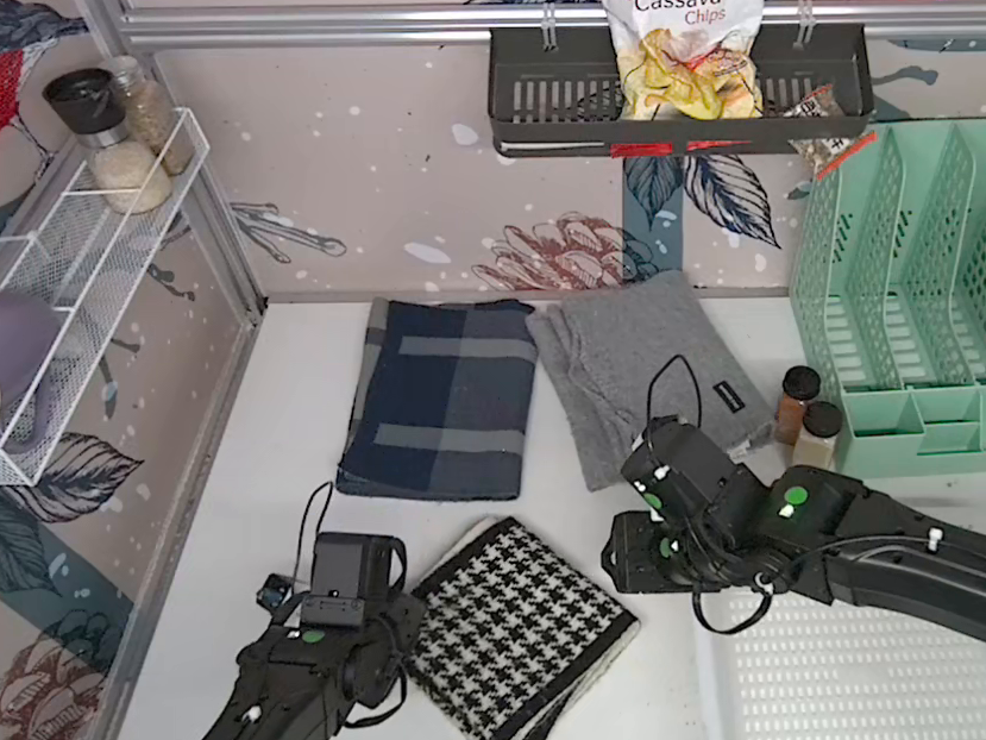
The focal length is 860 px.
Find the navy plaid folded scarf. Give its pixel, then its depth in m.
(443, 397), 1.099 m
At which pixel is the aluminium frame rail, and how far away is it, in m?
(782, 25), 0.951 m
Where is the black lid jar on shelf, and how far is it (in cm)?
(86, 100), 79.4 cm
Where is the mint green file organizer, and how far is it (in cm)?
(946, 301), 118.3 cm
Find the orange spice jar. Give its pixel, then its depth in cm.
(799, 384), 102.7 cm
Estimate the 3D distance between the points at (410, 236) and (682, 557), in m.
0.719
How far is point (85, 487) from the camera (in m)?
0.920
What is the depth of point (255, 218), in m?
1.185
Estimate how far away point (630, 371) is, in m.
1.097
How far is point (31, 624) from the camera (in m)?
0.839
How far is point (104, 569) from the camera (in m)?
0.949
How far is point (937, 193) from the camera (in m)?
1.096
